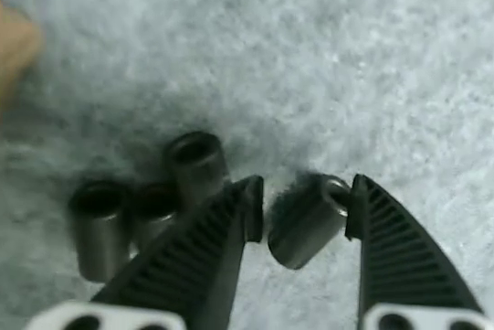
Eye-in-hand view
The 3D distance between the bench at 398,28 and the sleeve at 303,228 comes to 3.1 inches.
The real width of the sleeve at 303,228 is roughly 0.9 inches.
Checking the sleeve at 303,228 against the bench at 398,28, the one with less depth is the bench.
